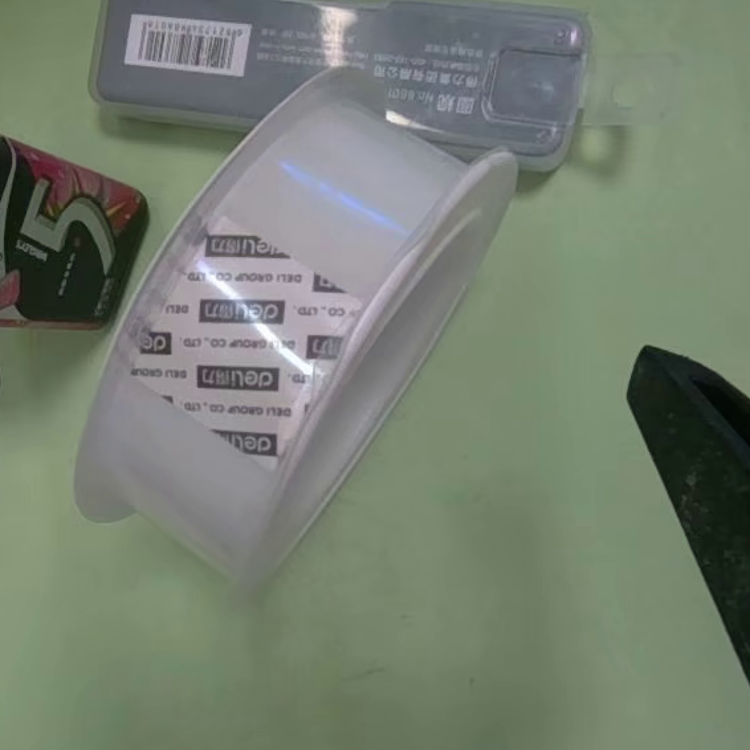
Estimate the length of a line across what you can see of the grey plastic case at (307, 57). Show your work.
True span ≈ 12.5 cm
Edges: (99, 29), (581, 94)
Span in the image = √((581 − 99)² + (94 − 29)²) = 486 px
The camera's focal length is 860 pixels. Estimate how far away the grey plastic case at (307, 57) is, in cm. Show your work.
Distance = focal length × true span ÷ span in the image = 860 × 12.5 ÷ 486 = 22.1 cm
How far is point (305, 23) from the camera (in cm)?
21.3
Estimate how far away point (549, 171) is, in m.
0.210
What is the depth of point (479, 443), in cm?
21.9
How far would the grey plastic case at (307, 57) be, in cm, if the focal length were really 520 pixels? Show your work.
Distance = focal length × true span ÷ span in the image = 520 × 12.5 ÷ 486 = 13.4 cm
